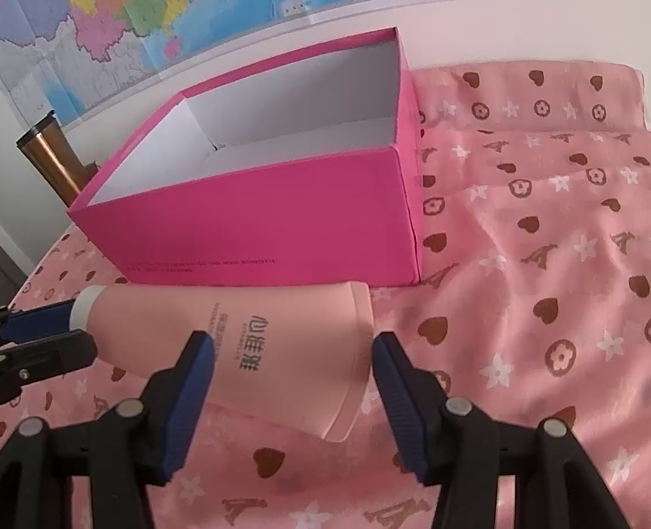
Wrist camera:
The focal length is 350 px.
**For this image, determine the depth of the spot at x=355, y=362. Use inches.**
Relative to the camera, the spot at x=355, y=362 sits at a depth of 4.8 in.

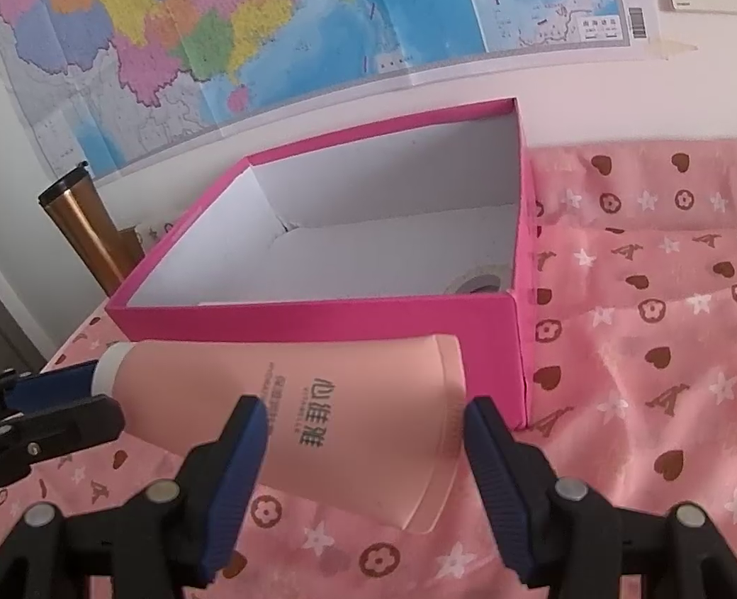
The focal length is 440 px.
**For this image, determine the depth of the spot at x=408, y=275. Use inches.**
Relative to the camera, the spot at x=408, y=275 sits at a depth of 14.3 in.

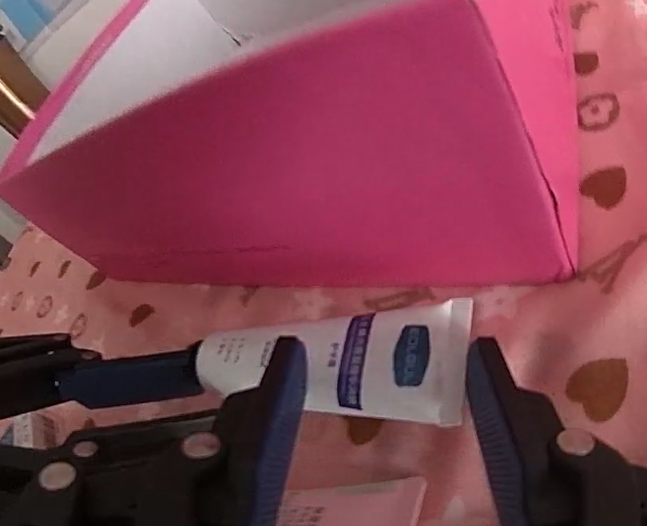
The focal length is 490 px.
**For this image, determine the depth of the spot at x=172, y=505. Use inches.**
Relative to the camera, the spot at x=172, y=505 sits at a depth of 2.7 in.

